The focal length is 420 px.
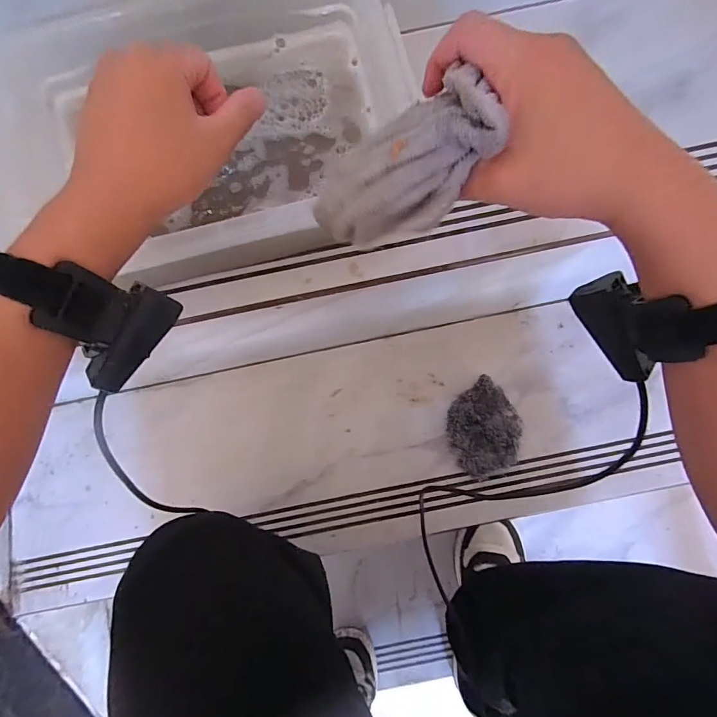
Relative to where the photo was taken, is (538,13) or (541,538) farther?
(541,538)

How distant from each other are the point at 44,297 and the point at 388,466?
0.442 metres

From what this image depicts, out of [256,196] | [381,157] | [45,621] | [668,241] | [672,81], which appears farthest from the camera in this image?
[45,621]

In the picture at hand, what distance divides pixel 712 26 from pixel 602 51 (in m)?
0.094

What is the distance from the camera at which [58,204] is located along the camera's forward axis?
21.9cm

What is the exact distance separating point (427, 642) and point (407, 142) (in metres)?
0.750

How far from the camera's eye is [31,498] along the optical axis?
569 millimetres

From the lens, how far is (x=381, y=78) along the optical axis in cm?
37.3

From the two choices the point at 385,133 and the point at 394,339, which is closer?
the point at 385,133

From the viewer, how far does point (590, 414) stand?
0.538m

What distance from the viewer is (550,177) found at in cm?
22.3

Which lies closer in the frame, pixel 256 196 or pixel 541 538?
pixel 256 196

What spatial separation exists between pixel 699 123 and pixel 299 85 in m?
0.402

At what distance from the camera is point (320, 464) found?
1.819 ft

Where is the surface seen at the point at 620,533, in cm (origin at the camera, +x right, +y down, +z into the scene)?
(42.8, 28.6, 68.1)

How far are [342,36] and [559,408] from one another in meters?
0.489

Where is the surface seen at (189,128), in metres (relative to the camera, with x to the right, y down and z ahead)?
(-0.100, -0.136, 0.246)

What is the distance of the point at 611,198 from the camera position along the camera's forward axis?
0.213m

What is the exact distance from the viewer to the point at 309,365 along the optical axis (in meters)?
0.566

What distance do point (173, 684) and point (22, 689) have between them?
0.408 m

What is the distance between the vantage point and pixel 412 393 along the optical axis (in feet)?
1.867

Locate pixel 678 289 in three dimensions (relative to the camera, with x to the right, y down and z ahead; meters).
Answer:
(0.163, -0.035, 0.212)

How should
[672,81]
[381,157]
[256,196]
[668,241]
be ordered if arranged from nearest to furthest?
1. [668,241]
2. [381,157]
3. [256,196]
4. [672,81]
